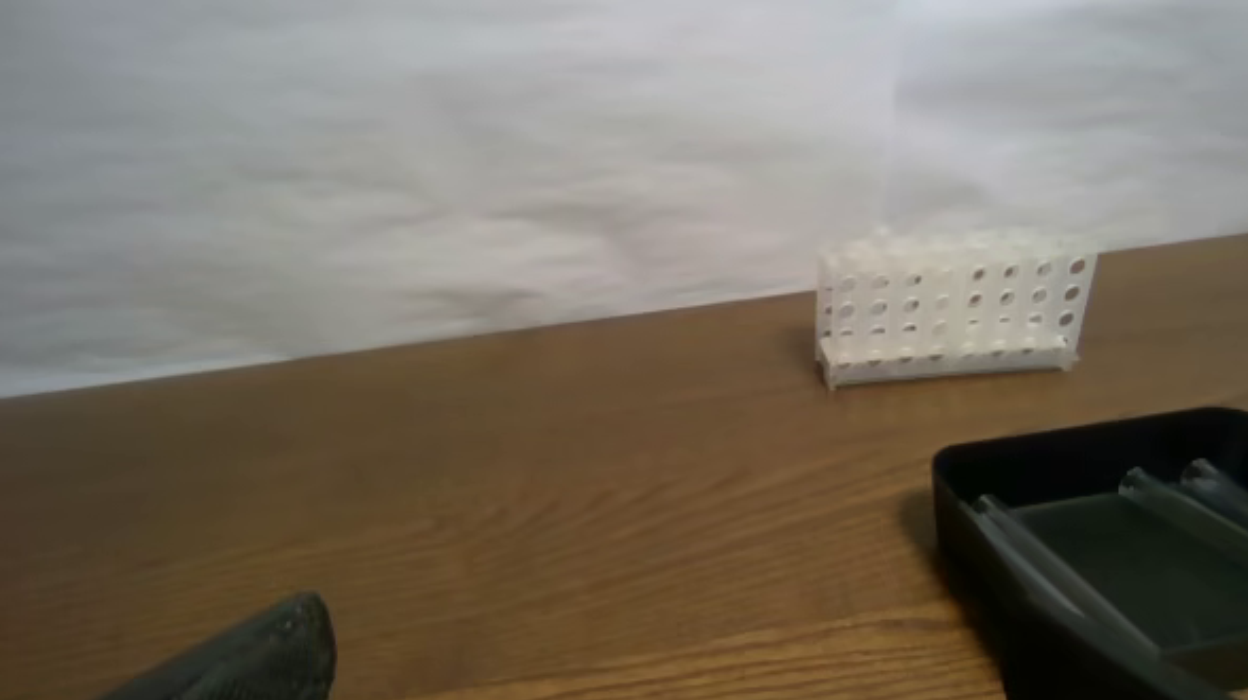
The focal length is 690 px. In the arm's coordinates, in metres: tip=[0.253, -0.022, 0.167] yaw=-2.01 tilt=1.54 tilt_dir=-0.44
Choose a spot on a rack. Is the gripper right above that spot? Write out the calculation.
Rack: pixel (954, 310)
Going straight down, the gripper lands: below the picture
Error right in the picture ≈ 0.167 m
Error up in the picture ≈ 0.387 m
Picture right, in the arm's axes = (cos(yaw), sin(yaw)) = (cos(-2.01), sin(-2.01)) = (-0.425, -0.905)
Picture up, in the arm's axes = (-sin(yaw), cos(yaw)) = (0.905, -0.425)
Move = error right × picture right + error up × picture up = 0.167 × (-0.425, -0.905) + 0.387 × (0.905, -0.425) = (0.279, -0.316) m
Goal = tip + move = (0.253, -0.022) + (0.279, -0.316) = (0.532, -0.338) m
Length of the move = √(0.279² + (-0.316)²) = 0.422 m
Lined up (within 0.02 m)? 0.422 ≥ 0.02, so no
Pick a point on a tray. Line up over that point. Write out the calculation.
Tray: pixel (994, 493)
Going straight down, the gripper lands: below the picture
Error right in the picture ≈ 0.147 m
Error up in the picture ≈ 0.233 m
Picture right, in the arm's axes = (cos(yaw), sin(yaw)) = (cos(-2.01), sin(-2.01)) = (-0.425, -0.905)
Picture up, in the arm's axes = (-sin(yaw), cos(yaw)) = (0.905, -0.425)
Move = error right × picture right + error up × picture up = 0.147 × (-0.425, -0.905) + 0.233 × (0.905, -0.425) = (0.148, -0.232) m
Goal = tip + move = (0.253, -0.022) + (0.148, -0.232) = (0.401, -0.254) m
Length of the move = √(0.148² + (-0.232)²) = 0.275 m
Lined up to begin with (within 0.02 m)? 0.275 ≥ 0.02, so no
